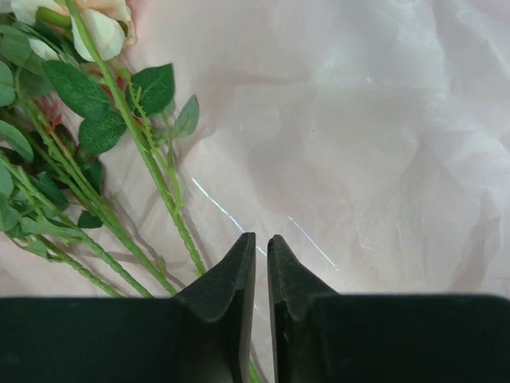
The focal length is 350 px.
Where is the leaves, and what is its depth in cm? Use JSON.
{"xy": [81, 89], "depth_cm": 23.5}
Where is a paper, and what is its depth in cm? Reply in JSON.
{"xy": [413, 146], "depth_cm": 20.9}
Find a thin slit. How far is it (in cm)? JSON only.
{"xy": [221, 208], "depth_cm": 25.0}
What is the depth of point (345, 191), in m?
0.22
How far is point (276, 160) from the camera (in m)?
0.23
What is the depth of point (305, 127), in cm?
22.4
